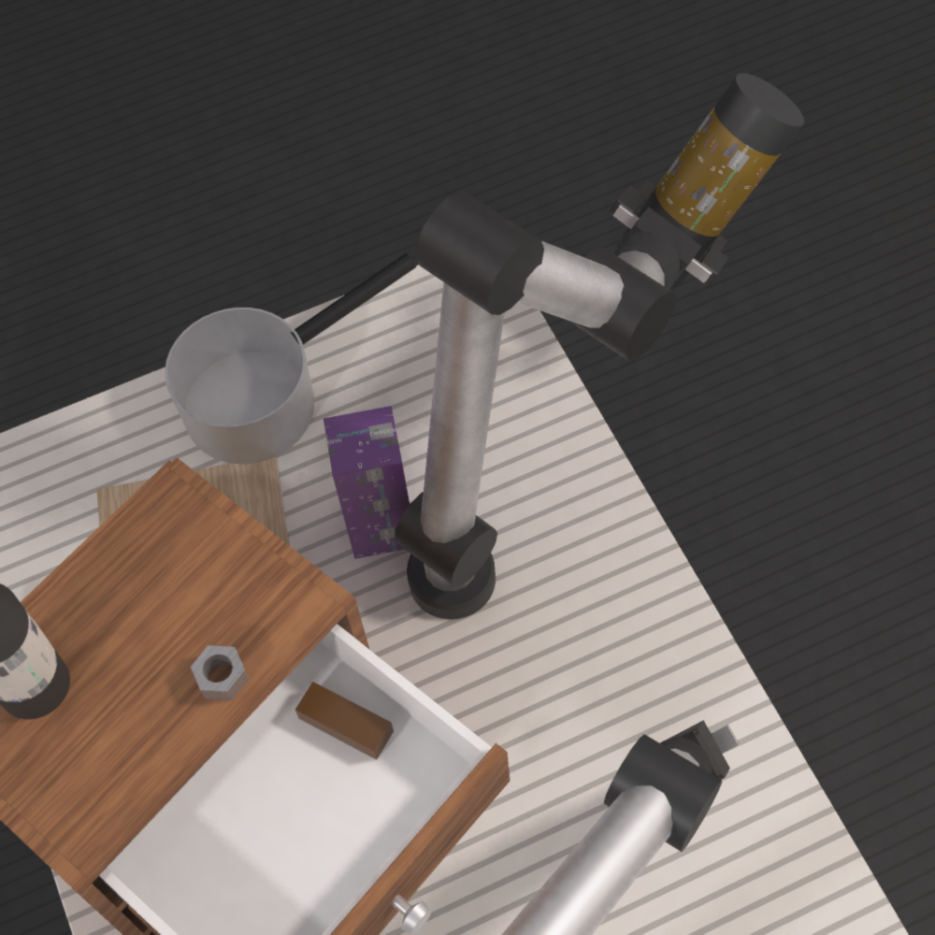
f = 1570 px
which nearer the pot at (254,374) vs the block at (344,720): the block
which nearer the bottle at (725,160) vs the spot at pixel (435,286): the bottle at (725,160)
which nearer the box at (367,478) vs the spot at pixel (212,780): the spot at pixel (212,780)
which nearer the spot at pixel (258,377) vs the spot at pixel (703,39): the spot at pixel (258,377)
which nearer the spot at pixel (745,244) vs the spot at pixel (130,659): the spot at pixel (130,659)
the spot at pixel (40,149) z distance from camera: 3.32 m
